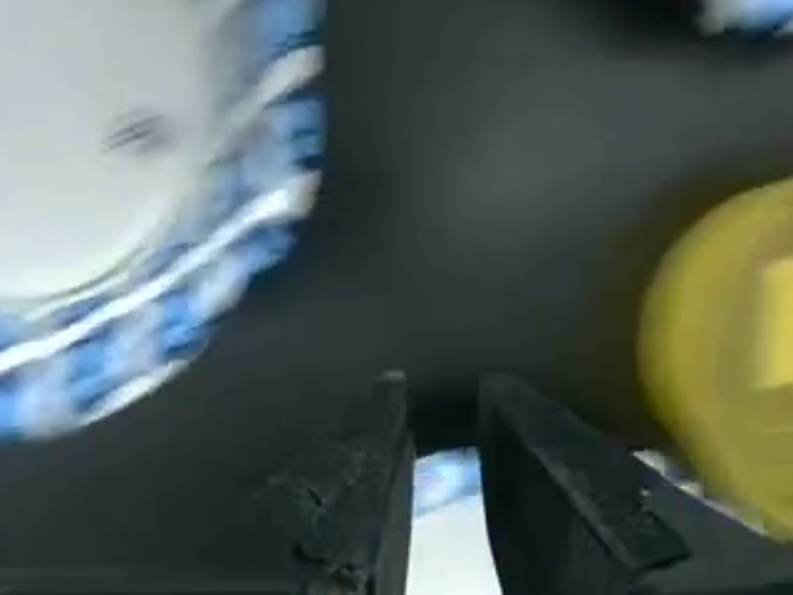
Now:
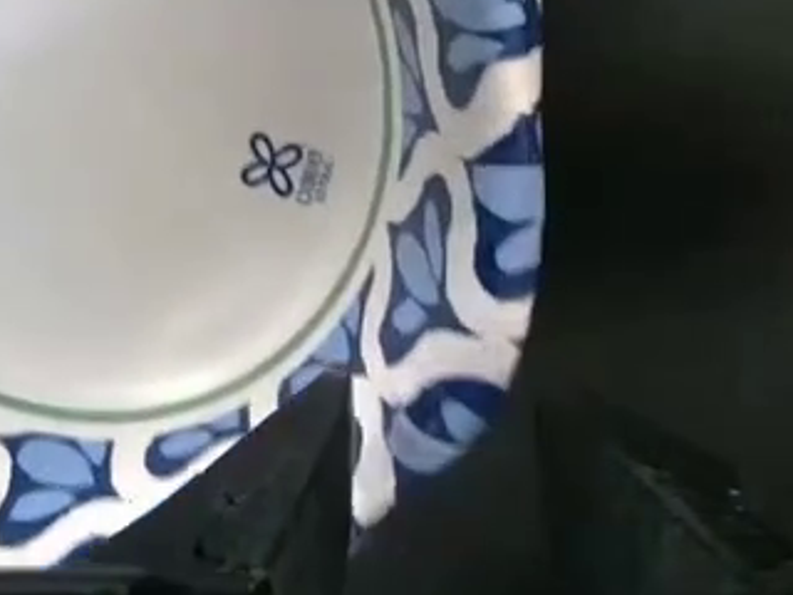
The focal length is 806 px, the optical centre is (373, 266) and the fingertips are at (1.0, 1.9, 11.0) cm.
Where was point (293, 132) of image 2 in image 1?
[149, 102]
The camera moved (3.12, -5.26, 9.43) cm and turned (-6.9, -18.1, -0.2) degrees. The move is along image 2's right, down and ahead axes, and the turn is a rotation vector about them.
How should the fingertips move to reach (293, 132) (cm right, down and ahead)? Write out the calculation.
In image 1: (149, 102)
Lens distortion: small
Without the rotation = (149, 102) rotated by (6.9, 18.1, 0.2) degrees = (407, 5)
Shift in y = 5 - 132 = -127 px
Pixels from centre = 5 - 266 = -261 px
Depth = (focal length × move down - pixels from centre × move ahead) / shift = (806 × (-5.26) - (-261) × 9.43) / (-127) = (-4239.56 - (-2461.23)) / (-127) = -1778.33 / (-127) = 14.0 cm
Right of the camera = (x - centre x) × depth / focal length = (293 - 373) × 14.0 / 806 = -1.4 cm
Down from the camera = (y - centre y) × depth / focal length = (132 - 266) × 14.0 / 806 = -2.3 cm
From the fingertips = (right, down, depth) - fingertips = (-1.4, -2.3, 14.0) - (1.0, 1.9, 11.0) = (-2.4, -4.2, 3.0) cm
Between the fingers? no
